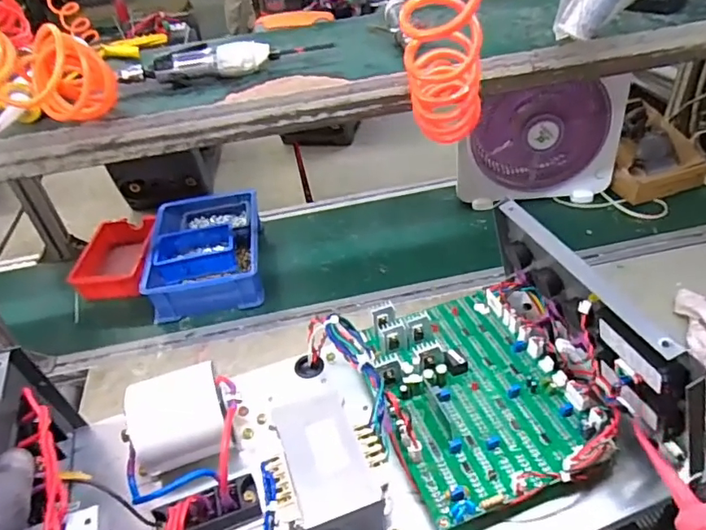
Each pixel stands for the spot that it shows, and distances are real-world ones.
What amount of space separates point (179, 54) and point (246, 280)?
0.379 meters

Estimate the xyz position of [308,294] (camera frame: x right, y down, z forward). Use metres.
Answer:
(-0.086, 0.058, 1.025)

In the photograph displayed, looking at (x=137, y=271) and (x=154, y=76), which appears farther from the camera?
(x=137, y=271)

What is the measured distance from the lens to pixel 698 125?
1.201 m

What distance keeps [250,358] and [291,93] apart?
442 millimetres

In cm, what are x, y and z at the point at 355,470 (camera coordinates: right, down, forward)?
(0.2, 14.0, 36.1)

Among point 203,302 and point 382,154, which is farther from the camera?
point 382,154

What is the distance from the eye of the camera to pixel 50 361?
93.5 cm

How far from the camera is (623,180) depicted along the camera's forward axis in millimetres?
1100

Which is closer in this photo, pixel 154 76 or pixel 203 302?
pixel 154 76

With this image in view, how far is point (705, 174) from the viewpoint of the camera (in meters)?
1.116

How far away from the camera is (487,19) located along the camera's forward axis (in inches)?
37.30

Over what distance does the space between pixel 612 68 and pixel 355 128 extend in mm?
804

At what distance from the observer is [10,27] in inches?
37.92

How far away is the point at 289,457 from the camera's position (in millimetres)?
373

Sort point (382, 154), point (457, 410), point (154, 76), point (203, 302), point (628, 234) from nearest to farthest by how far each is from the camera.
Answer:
point (457, 410) → point (154, 76) → point (203, 302) → point (628, 234) → point (382, 154)

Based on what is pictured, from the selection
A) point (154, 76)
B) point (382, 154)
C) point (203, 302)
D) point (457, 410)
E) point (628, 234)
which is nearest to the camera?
point (457, 410)

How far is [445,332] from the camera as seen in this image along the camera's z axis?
53.0cm

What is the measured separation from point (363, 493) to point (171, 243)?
0.805 meters

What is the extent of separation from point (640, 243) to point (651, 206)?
0.120m

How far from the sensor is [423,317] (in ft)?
1.678

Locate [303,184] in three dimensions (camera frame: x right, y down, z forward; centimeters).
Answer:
(-12.3, -20.0, 132.3)

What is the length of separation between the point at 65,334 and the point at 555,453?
3.761ft
